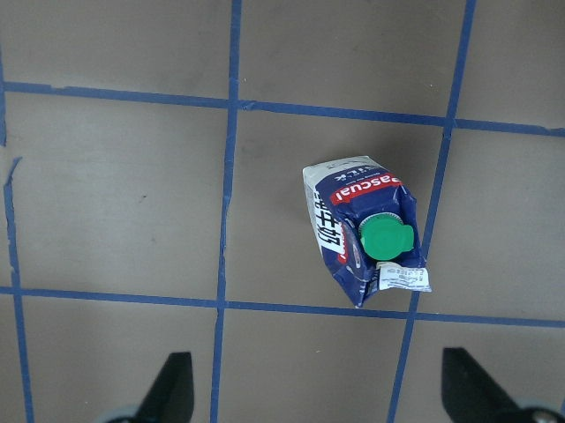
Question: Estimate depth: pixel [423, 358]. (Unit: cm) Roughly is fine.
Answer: roughly 53 cm

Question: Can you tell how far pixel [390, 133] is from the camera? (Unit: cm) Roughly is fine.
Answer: roughly 45 cm

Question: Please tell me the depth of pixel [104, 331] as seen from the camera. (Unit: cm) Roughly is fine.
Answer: roughly 51 cm

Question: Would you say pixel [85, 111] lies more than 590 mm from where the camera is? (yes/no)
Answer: no

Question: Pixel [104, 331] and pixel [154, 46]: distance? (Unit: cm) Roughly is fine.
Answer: roughly 34 cm

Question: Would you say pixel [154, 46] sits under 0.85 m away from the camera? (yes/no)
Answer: yes

